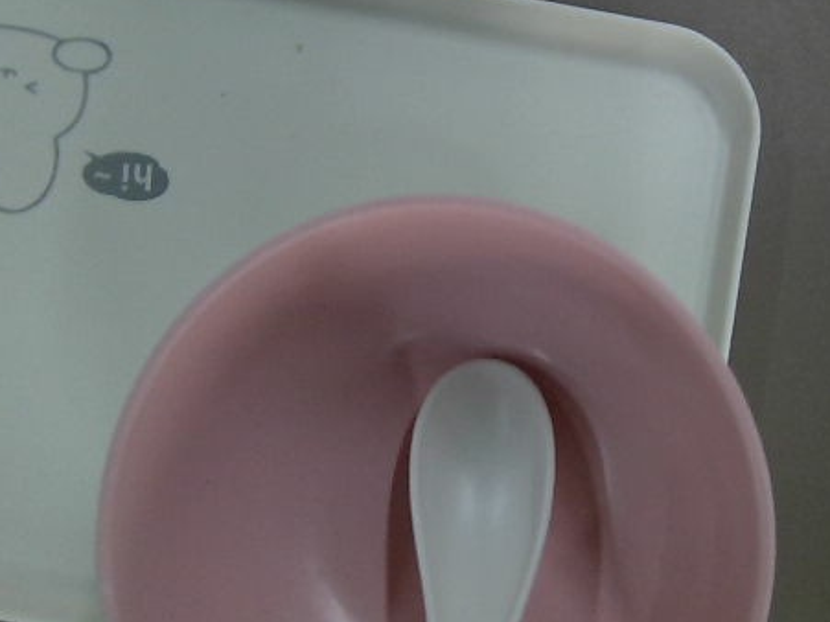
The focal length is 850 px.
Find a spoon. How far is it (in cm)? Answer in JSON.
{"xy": [483, 448], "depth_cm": 22.7}
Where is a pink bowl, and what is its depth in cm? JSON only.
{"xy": [262, 573], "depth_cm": 21.1}
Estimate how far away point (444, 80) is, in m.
0.288
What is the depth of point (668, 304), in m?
0.178
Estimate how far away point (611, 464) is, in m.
0.220
